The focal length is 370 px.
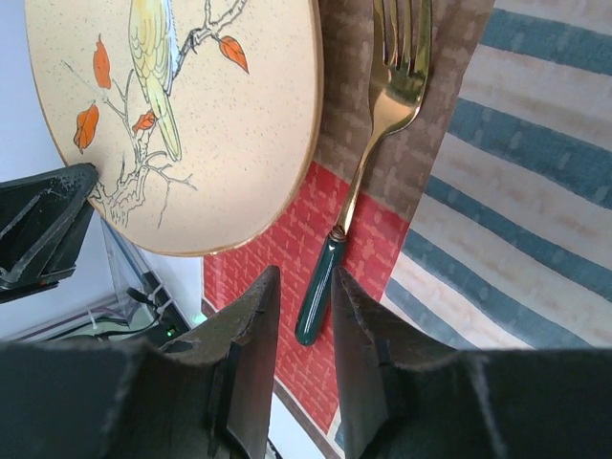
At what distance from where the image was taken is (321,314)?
0.665ft

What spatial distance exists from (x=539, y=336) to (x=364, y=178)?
84 millimetres

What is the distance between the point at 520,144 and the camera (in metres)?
0.107

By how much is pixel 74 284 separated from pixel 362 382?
29.87 inches

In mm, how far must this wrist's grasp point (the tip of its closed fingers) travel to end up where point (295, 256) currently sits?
63

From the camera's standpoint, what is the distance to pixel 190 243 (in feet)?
0.641

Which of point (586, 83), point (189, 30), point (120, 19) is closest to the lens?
point (586, 83)

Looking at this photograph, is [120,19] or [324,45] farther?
[120,19]

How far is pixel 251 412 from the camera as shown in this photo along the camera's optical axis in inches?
2.50

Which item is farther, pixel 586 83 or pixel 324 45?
pixel 324 45

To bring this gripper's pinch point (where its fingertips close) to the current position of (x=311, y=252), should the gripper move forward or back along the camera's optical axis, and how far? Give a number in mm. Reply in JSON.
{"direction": "forward", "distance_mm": 51}

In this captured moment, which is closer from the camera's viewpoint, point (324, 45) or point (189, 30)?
point (324, 45)

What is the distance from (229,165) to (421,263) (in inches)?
3.93

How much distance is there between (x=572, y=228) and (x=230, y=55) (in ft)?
0.485

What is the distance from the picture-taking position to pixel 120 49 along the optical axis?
209 millimetres

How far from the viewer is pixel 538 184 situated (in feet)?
0.350

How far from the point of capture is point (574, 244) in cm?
10.4

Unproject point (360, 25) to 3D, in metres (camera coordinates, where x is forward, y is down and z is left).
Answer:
(0.136, -0.075, -0.019)

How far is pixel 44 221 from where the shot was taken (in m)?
0.232

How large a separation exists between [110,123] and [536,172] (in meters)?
0.226

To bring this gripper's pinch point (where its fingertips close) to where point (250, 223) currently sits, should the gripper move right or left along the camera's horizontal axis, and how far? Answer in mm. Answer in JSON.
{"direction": "left", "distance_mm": 25}

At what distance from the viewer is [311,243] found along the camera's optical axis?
0.198m

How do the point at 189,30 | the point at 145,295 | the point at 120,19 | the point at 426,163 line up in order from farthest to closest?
the point at 145,295, the point at 120,19, the point at 189,30, the point at 426,163

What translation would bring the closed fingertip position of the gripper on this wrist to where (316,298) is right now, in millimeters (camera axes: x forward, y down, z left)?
(46, 19, -6)

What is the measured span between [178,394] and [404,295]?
133mm

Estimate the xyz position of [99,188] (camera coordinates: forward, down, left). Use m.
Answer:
(0.234, -0.026, 0.132)

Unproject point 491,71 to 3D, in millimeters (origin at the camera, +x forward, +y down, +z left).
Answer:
(107, -46, -53)
